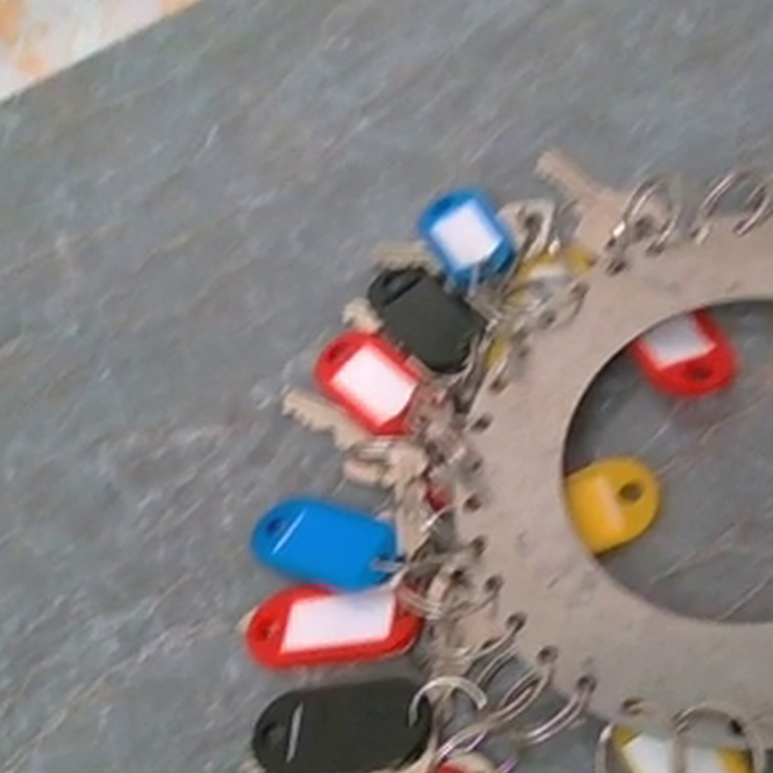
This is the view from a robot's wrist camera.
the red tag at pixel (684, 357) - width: 2.2 centimetres
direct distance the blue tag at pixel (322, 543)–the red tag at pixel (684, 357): 10.4 centimetres
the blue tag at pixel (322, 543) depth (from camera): 26.9 centimetres
